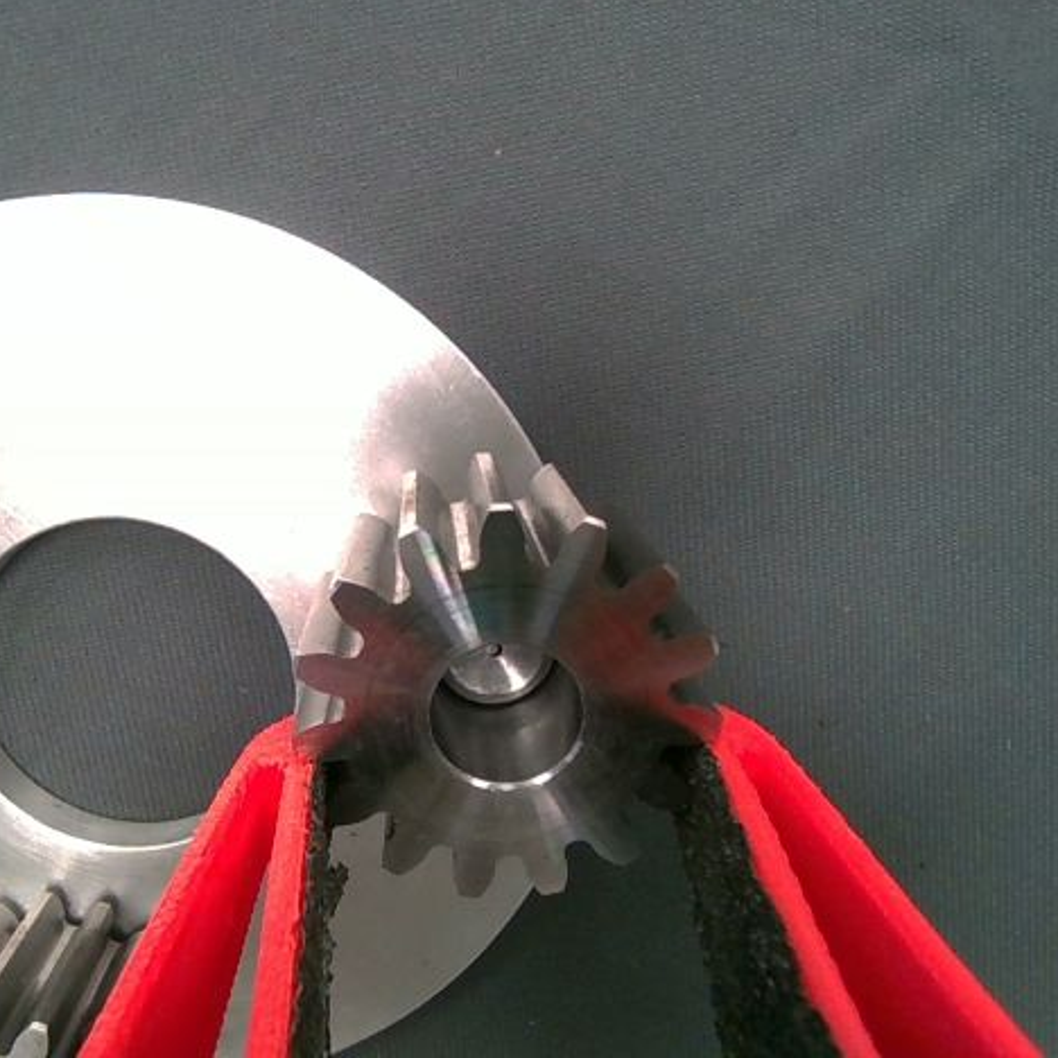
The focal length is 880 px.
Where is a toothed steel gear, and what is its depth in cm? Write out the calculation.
Location: (496, 697)
Opposite edges: (387, 810), (604, 564)
Size in pixels = √((604 - 387)² + (810 - 564)²) = 328 px
Real size ≈ 3.2 cm
Distance = focal length × real size / size in pixels = 880 × 3.2 / 328 = 8.6 cm
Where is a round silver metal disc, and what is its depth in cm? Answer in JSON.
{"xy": [64, 358], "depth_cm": 11.5}
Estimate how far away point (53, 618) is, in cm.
12.8
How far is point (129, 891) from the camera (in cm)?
13.0
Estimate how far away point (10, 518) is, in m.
0.12
